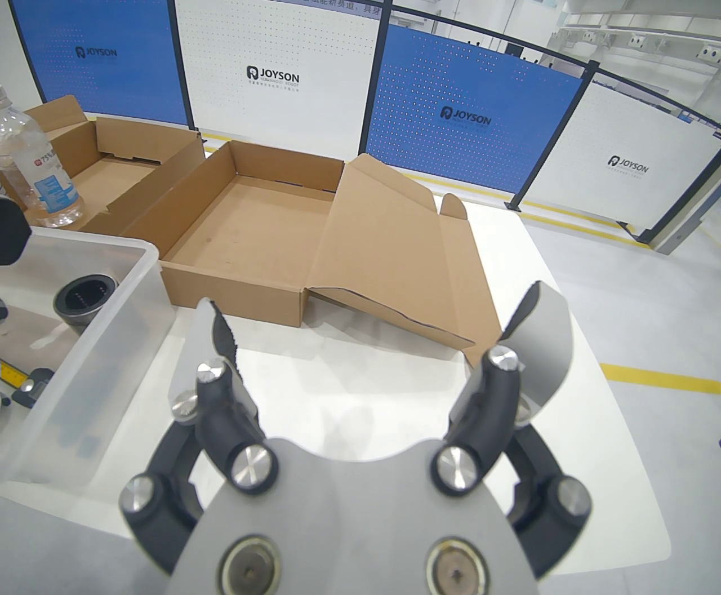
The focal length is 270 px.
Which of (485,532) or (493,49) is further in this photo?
(493,49)

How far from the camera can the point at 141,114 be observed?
2234 mm

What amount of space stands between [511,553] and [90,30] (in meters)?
3.403

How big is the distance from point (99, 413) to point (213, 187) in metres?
0.365

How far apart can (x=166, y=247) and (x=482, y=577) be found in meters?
0.434

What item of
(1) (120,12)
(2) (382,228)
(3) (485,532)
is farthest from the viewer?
(1) (120,12)

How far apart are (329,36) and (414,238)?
2.145 m

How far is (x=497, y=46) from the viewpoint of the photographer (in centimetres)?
175.8

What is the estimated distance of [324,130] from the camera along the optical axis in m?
2.232

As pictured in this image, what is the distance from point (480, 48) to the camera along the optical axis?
1.709m

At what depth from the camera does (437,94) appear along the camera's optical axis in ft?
6.380

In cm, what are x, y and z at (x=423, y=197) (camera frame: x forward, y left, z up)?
(52.9, -12.6, 17.5)

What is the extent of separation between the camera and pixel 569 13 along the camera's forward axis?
2.020 m

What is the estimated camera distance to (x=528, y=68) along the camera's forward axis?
1.739 meters

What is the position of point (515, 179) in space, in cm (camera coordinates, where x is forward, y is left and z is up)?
(230.2, -136.0, 93.1)

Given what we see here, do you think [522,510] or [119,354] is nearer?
[522,510]

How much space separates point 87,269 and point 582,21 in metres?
3.625

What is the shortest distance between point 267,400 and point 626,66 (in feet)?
11.637

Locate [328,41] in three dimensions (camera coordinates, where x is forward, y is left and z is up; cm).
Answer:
(179.3, 21.9, 170.7)

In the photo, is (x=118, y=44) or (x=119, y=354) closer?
(x=119, y=354)

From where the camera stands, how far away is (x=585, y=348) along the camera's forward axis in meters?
0.368

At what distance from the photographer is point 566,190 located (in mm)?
2300

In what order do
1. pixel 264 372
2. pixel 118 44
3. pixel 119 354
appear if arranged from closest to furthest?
1. pixel 119 354
2. pixel 264 372
3. pixel 118 44
